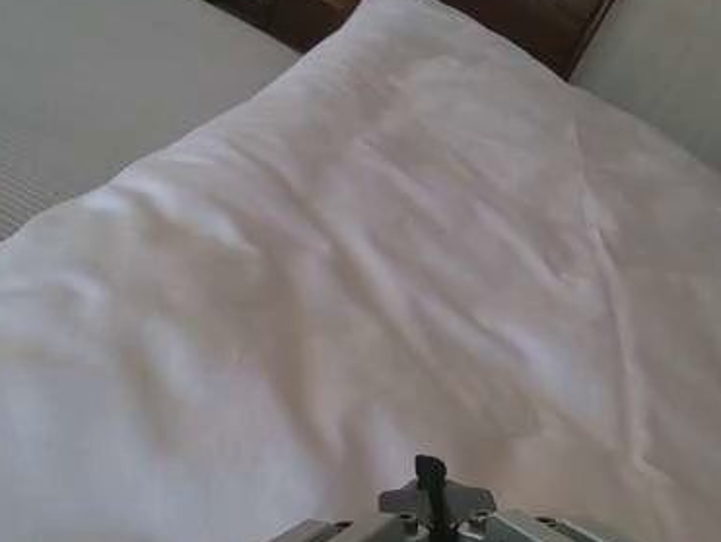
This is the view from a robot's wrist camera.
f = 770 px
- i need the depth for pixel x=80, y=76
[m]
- Approximately 0.913 metres.
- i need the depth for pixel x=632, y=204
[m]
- Approximately 0.781 metres.
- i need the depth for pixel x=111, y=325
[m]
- Approximately 0.276 metres.
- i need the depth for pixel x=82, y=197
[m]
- Approximately 0.419 metres.
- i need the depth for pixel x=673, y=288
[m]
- Approximately 0.625 metres.
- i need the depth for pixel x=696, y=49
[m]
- Approximately 3.225 metres.
